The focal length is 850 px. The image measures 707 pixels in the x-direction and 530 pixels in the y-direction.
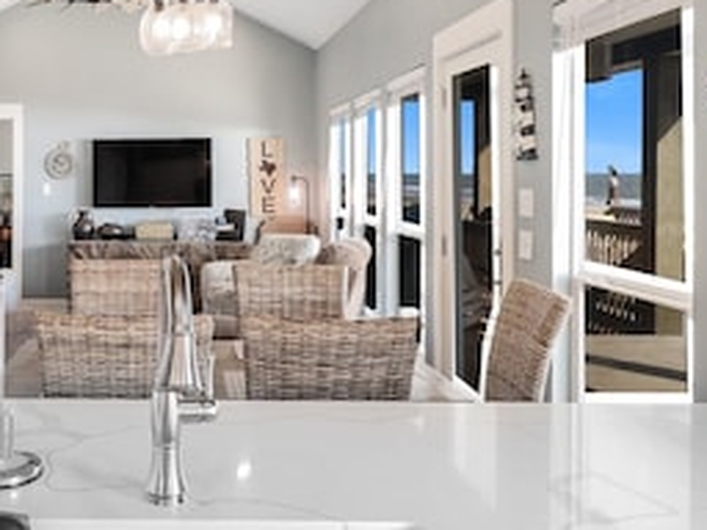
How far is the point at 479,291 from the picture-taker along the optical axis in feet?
13.8

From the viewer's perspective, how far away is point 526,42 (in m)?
3.31

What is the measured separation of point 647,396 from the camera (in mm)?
2874

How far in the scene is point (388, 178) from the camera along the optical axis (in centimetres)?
631

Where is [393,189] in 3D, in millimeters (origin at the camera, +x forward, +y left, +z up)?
(6270, -250, 561)

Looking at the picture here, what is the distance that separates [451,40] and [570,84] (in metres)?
1.25

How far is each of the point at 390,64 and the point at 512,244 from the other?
2504mm

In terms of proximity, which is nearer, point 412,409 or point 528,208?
point 412,409

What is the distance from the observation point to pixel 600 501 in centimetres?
124

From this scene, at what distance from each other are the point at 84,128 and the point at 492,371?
6870mm

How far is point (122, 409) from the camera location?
1523 millimetres

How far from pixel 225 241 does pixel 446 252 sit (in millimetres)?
4057

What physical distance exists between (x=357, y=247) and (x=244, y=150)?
393 centimetres

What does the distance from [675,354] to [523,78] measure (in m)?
1.20

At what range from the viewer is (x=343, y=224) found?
7935 mm

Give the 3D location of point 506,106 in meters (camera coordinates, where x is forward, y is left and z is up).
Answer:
(3.51, -0.58, 0.64)

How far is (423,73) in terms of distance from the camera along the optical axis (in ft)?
16.0

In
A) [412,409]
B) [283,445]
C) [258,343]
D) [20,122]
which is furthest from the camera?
[20,122]

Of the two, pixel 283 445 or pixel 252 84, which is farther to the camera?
pixel 252 84

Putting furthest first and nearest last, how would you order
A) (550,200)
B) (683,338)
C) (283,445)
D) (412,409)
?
1. (550,200)
2. (683,338)
3. (412,409)
4. (283,445)

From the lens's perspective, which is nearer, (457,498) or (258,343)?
(457,498)

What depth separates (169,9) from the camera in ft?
12.9

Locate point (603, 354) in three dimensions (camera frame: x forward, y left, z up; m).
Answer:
(3.05, -0.78, -0.28)
